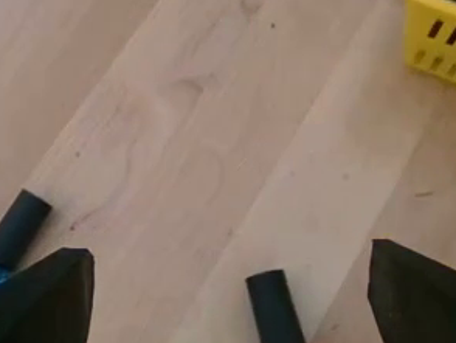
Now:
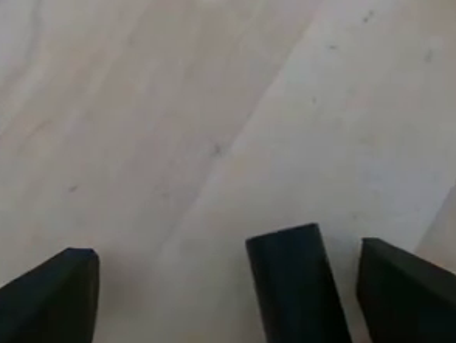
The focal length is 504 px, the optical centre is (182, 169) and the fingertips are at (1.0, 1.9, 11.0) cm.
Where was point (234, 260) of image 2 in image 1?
[240, 293]
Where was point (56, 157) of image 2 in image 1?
[141, 238]
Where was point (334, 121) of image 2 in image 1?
[294, 215]
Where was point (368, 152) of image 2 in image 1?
[313, 232]
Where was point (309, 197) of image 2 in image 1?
[280, 257]
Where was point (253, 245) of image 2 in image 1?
[249, 282]
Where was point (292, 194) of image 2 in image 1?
[271, 255]
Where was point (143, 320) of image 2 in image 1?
[191, 332]
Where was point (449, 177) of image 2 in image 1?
[358, 245]
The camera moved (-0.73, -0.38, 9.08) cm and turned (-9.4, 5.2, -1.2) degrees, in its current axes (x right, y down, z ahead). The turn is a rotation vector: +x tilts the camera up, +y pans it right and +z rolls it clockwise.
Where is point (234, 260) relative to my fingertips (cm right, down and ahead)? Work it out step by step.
Same point in image 1: (240, 293)
Lens distortion: small
Corrected for the turn = (240, 293) rotated by (9.4, -5.2, 1.2) degrees = (191, 208)
Disparity in y = 208 - 260 = -52 px
Pixels from centre = 208 - 169 = 39 px
Depth = (focal length * move down - pixels from centre * move ahead) / disparity = (504 * (-0.38) - 39 * 9.08) / (-52) = (-191.52 - 354.12) / (-52) = -545.64 / (-52) = 10.5 cm
Right of the camera = (x - centre x) * depth / focal length = (234 - 182) * 10.5 / 504 = 1.1 cm
Down from the camera = (y - centre y) * depth / focal length = (260 - 169) * 10.5 / 504 = 1.9 cm
Offset = (right, down, depth) - fingertips = (1.1, 1.9, 10.5) - (1.0, 1.9, 11.0) = (0.1, 0.0, -0.5) cm
Between the fingers? yes
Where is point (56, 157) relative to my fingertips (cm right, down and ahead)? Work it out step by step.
Same point in image 1: (141, 238)
Lens distortion: small
Corrected for the turn = (141, 238) rotated by (9.4, -5.2, 1.2) degrees = (94, 154)
Disparity in x = 94 - 56 = 38 px
Pixels from centre = 94 - 182 = -88 px
Depth = (focal length * move right - pixels from centre * move ahead) / disparity = (504 * (-0.73) - (-88) * 9.08) / 38 = (-367.92 - (-799.04)) / 38 = 431.12 / 38 = 11.3 cm
Right of the camera = (x - centre x) * depth / focal length = (56 - 182) * 11.3 / 504 = -2.8 cm
Down from the camera = (y - centre y) * depth / focal length = (157 - 169) * 11.3 / 504 = -0.3 cm
Offset = (right, down, depth) - fingertips = (-2.8, -0.3, 11.3) - (1.0, 1.9, 11.0) = (-3.8, -2.2, 0.3) cm
Between the fingers? no
